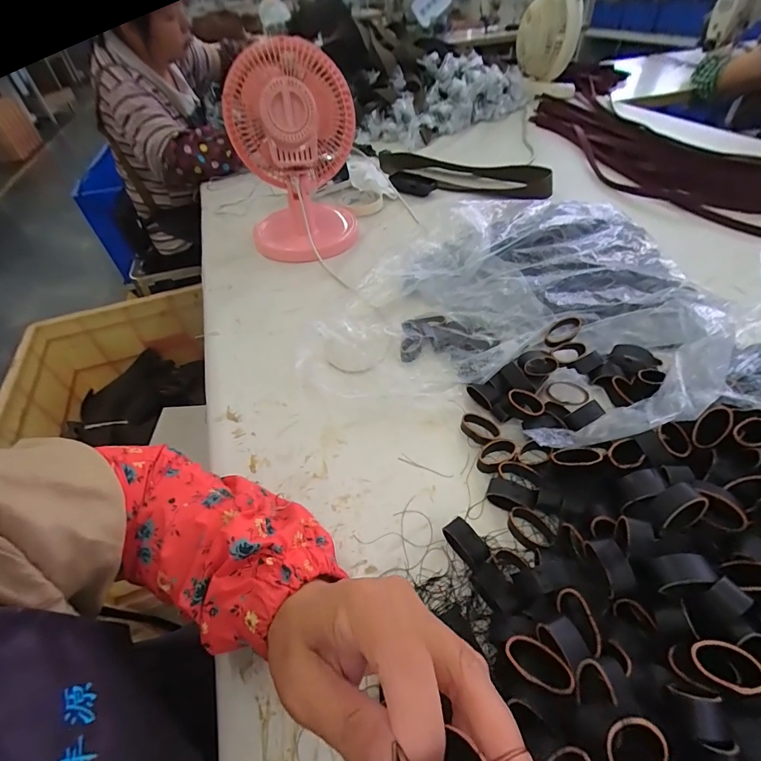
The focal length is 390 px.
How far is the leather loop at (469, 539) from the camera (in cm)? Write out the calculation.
Endpoints: (449, 522), (484, 562)
Real size ≈ 4.4 cm
Size in pixels = √((484 - 449)² + (562 - 522)²) = 53 px
Depth = focal length · real size / size in pixels = 390 · 4.4 / 53 = 32.4 cm
